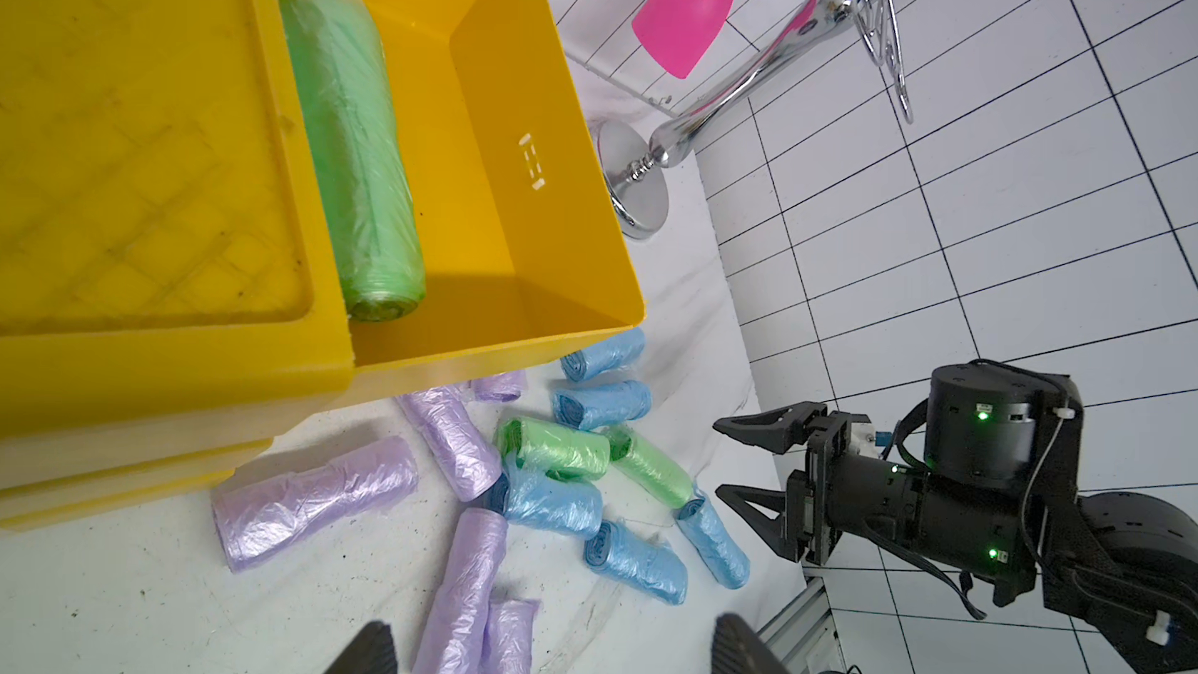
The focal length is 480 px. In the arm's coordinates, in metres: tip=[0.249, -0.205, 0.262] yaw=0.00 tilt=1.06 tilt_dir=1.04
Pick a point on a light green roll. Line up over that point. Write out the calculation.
Light green roll: pixel (554, 448)
Where the gripper would land: (245, 595)
Gap right in the picture: about 0.203 m
Gap up in the picture: about 0.100 m
Picture right, in the arm's axes = (cos(yaw), sin(yaw)) = (cos(0.00), sin(0.00)) = (1.000, 0.000)
Picture up, in the arm's axes = (-sin(yaw), cos(yaw)) = (0.000, 1.000)
Move = gap right * picture right + gap up * picture up = 0.203 * (1.000, 0.000) + 0.100 * (0.000, 1.000) = (0.203, 0.100) m
Target = tip + move = (0.249, -0.205) + (0.203, 0.100) = (0.452, -0.105) m
Length of the move = sqrt(0.203^2 + 0.100^2) = 0.226 m
Already lined up (within 0.02 m)? 0.226 >= 0.02, so no
